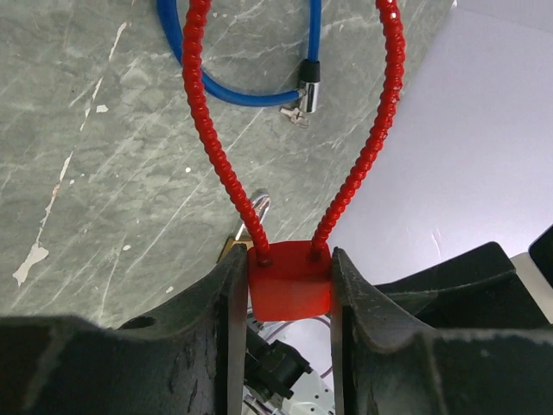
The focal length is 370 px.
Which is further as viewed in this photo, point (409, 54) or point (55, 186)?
point (409, 54)

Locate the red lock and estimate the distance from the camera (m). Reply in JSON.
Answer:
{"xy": [292, 290], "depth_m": 0.138}

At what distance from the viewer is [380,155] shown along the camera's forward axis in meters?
0.830

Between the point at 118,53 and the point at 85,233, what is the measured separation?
0.151 m

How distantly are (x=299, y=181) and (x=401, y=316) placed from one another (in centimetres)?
50.8

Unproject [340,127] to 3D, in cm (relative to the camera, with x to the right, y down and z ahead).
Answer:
(10.5, -13.0, 60.4)

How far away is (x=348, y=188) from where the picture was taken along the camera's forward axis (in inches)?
4.78

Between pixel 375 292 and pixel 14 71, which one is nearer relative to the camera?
pixel 375 292

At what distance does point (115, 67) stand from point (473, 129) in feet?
2.296

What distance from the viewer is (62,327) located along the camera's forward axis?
41 mm

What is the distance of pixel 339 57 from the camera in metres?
0.496

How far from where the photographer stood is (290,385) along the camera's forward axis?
0.553 m

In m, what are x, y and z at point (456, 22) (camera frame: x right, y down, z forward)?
(0.389, -0.400, 0.769)

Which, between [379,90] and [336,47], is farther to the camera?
[379,90]

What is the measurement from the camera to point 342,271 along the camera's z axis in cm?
11.2

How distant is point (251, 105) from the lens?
1.290 feet

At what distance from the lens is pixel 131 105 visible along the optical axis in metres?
0.303

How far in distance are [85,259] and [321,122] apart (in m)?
0.356
